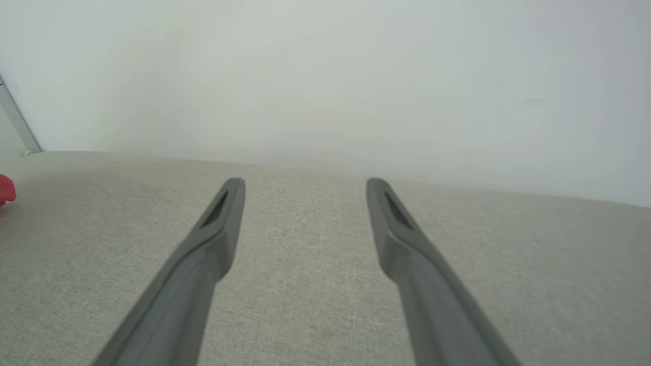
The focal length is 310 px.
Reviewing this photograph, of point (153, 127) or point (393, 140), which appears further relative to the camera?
point (153, 127)

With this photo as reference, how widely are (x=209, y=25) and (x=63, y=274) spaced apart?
448mm

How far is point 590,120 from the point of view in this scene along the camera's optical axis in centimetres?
48.0

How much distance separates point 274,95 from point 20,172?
0.458 meters

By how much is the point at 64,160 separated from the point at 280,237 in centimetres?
46.6

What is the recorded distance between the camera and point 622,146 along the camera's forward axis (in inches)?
19.25

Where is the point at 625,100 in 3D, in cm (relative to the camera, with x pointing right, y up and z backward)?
(43.9, 12.1, -45.4)

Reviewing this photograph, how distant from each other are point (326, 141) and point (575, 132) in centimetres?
40.3

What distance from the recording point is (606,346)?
227 millimetres

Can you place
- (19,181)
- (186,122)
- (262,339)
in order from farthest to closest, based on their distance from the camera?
(186,122) > (19,181) > (262,339)

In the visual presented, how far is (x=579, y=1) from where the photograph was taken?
404 millimetres

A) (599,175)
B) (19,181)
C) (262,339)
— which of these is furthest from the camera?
(599,175)

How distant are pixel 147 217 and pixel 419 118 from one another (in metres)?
0.441

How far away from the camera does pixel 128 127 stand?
0.684 m

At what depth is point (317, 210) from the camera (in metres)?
0.356

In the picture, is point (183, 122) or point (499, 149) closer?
point (499, 149)

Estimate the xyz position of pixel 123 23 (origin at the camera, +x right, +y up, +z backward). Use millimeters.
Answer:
(-397, 315, -546)

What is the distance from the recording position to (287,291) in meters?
0.261

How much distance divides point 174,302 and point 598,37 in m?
0.588

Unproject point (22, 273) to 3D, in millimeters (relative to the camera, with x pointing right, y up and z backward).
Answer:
(-302, -92, -273)

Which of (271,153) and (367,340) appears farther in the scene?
(271,153)

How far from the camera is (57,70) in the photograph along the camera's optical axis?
640mm

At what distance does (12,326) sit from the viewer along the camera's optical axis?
0.747 ft
